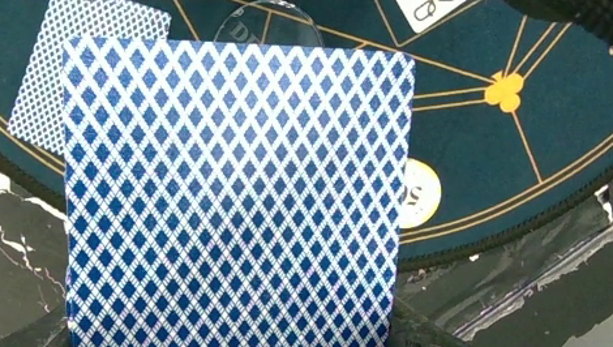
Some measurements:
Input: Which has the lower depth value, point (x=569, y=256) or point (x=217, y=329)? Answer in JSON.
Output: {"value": "point (x=217, y=329)"}
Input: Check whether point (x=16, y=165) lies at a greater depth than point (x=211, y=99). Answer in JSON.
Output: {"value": true}
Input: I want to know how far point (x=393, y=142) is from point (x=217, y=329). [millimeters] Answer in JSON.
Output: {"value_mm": 48}
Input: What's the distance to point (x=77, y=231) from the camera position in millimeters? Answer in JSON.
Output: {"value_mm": 94}
